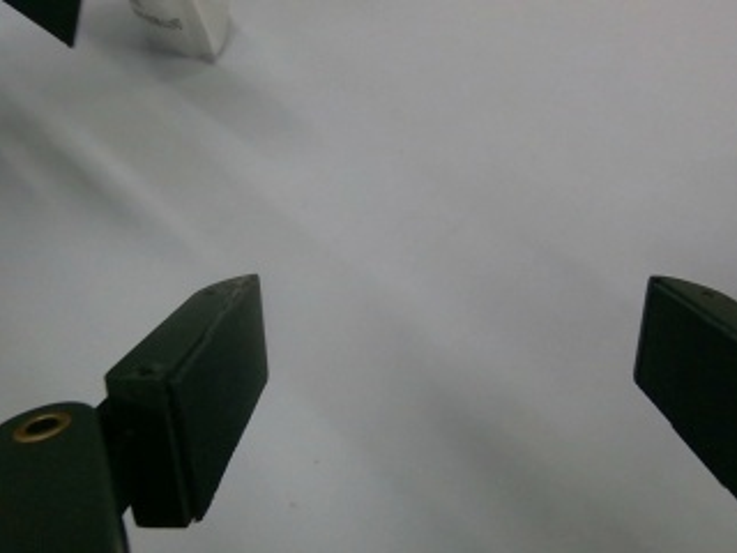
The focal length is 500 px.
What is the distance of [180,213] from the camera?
213 mm

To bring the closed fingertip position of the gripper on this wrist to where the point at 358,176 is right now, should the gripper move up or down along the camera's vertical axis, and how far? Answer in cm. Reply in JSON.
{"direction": "up", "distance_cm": 4.9}

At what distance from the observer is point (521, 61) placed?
250 millimetres

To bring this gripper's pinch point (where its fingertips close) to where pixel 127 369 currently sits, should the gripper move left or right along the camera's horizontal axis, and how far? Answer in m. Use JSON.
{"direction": "left", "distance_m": 0.049}

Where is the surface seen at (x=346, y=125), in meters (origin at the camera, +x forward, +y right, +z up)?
(0.234, -0.010, 0.070)

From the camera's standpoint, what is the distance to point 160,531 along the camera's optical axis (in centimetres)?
14.2

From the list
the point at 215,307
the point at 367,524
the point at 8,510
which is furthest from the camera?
the point at 367,524

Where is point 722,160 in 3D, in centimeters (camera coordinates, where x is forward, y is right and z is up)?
(20.1, 15.1, 5.0)

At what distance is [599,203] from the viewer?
0.195m

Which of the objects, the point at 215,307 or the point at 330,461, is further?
the point at 330,461

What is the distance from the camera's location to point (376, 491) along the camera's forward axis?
0.145m

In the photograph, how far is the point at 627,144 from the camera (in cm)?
21.1

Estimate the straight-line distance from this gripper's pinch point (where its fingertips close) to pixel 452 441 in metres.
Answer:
0.059

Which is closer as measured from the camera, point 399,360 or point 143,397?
point 143,397

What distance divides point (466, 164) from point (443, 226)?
0.118 feet

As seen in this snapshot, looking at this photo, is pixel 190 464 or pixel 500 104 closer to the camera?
pixel 190 464

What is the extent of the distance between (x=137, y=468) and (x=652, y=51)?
28.8 centimetres

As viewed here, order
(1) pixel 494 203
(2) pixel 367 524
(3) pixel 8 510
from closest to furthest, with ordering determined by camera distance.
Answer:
(3) pixel 8 510 < (2) pixel 367 524 < (1) pixel 494 203

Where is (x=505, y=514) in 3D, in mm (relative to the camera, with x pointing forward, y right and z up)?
(138, 39, -67)

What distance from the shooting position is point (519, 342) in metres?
0.166

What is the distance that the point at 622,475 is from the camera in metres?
0.139

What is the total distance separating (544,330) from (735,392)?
0.098 metres

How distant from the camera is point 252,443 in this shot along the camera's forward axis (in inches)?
6.19

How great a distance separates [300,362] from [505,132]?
13.7cm

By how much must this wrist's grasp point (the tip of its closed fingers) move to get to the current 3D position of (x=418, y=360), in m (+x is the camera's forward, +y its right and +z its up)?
(0.055, -0.002, -0.022)

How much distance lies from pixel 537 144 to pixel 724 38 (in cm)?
13.3
